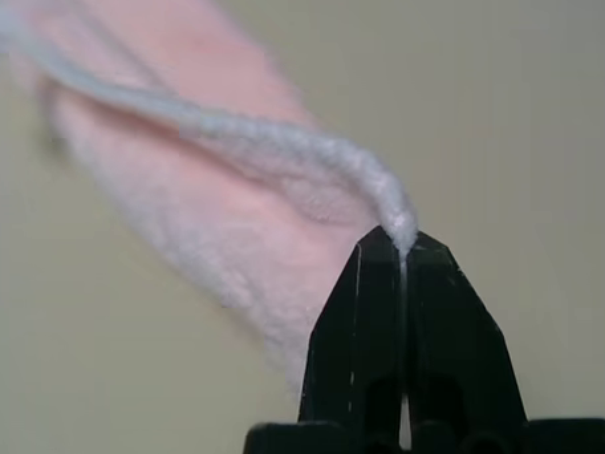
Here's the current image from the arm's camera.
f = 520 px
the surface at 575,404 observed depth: 248 mm
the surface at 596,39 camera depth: 357 mm
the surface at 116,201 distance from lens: 259 mm
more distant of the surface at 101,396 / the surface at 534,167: The surface at 534,167
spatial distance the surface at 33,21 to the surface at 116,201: 91 mm
